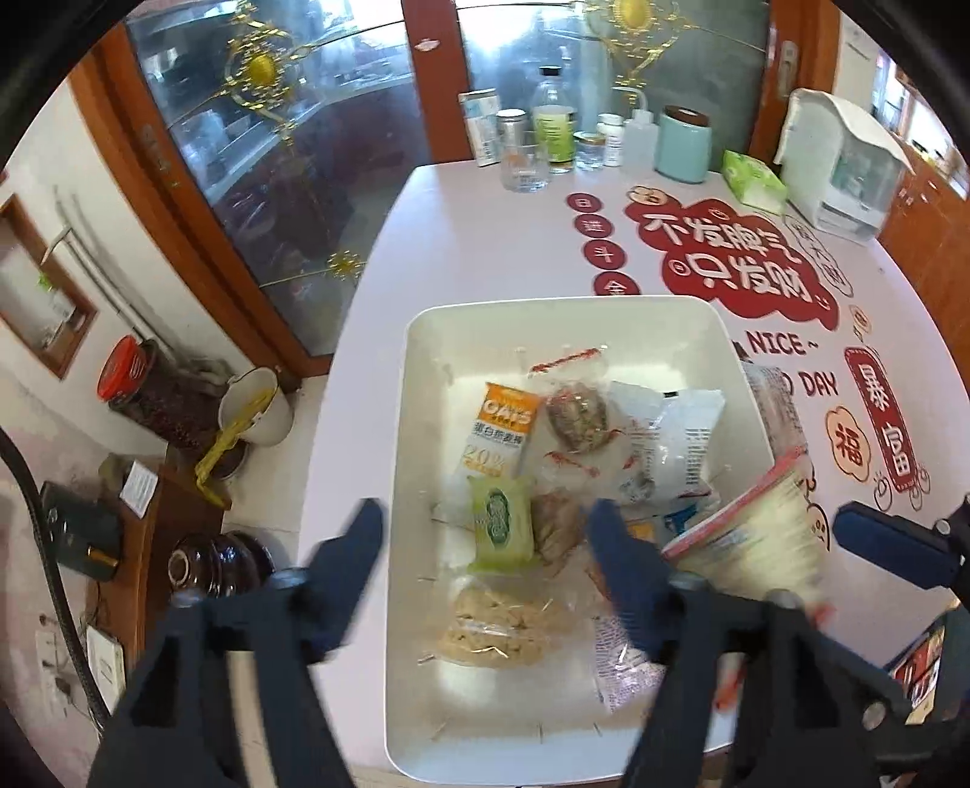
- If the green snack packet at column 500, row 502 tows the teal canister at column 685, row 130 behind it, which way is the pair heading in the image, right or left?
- Left.
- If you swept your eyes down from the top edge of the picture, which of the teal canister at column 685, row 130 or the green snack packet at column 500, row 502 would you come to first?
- The teal canister.
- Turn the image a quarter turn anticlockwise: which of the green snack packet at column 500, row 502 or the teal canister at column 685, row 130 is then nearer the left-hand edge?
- The teal canister.
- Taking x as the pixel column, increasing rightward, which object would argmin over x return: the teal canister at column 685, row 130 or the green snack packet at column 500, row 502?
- The green snack packet.
